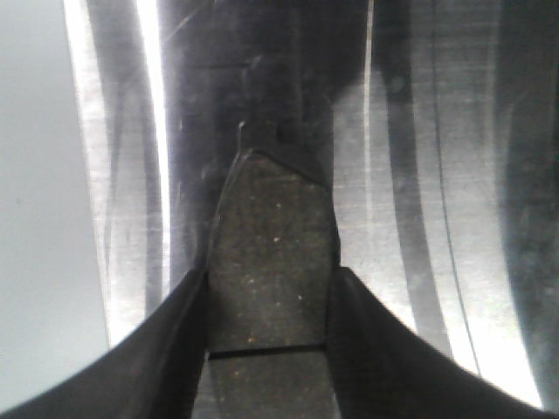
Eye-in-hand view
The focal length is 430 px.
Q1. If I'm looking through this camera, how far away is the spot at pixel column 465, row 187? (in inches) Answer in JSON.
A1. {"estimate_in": 5.1}

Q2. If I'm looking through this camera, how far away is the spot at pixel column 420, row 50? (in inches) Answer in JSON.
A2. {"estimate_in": 4.8}

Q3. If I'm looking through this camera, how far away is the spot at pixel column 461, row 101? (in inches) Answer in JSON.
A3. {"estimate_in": 4.9}

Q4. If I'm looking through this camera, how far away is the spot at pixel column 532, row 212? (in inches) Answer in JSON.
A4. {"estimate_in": 5.2}

